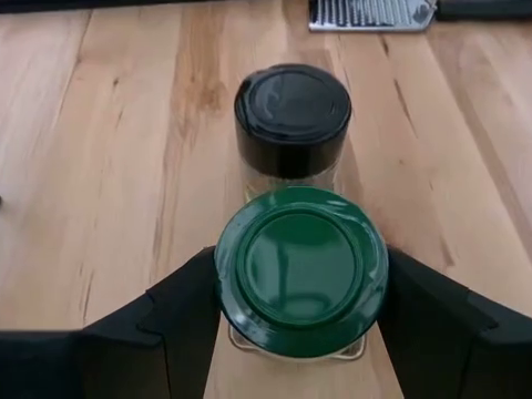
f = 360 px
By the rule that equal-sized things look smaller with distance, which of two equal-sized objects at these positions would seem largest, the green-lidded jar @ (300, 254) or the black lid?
the green-lidded jar

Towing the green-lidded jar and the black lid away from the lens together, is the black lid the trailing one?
no

